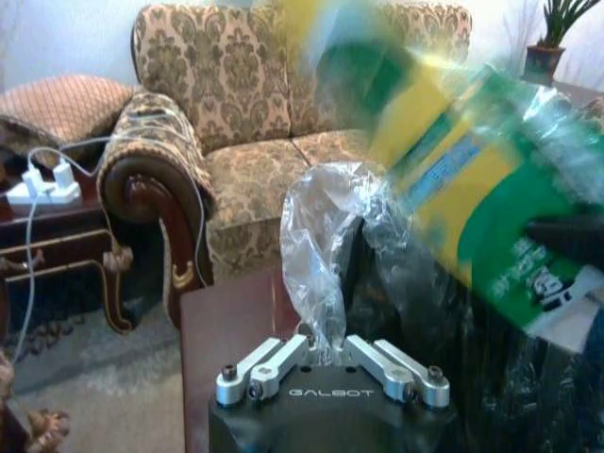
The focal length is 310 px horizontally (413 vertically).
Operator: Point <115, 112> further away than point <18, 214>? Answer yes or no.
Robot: Yes.
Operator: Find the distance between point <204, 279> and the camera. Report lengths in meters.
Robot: 1.25 metres.
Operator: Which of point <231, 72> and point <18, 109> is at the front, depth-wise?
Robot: Point <18, 109>.
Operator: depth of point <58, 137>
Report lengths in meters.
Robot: 1.18 metres.
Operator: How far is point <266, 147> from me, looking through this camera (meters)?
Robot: 1.61 metres.
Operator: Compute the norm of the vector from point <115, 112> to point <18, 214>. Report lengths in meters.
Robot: 0.49 metres.
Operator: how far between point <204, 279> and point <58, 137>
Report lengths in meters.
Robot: 0.69 metres.
